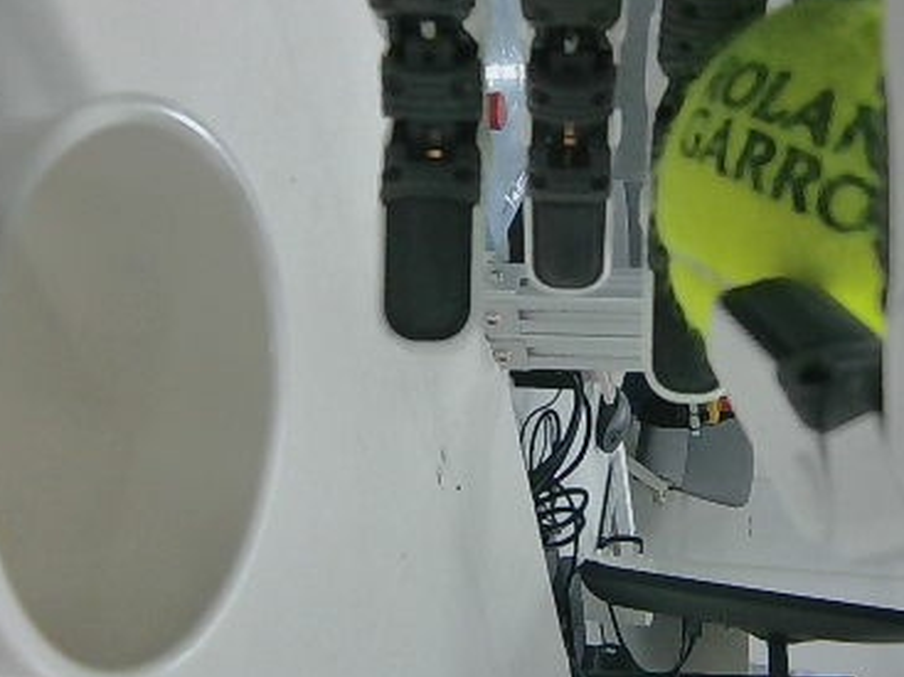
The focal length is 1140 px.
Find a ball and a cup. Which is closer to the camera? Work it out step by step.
Ball: pixel (784, 190), depth ≈ 12.1 cm
Cup: pixel (119, 390), depth ≈ 23.2 cm
Comparison: 12.1 < 23.2
Closer to the camera: ball
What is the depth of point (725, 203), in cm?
12.5
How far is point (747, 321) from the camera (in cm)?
11.3
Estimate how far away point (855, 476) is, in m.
0.096
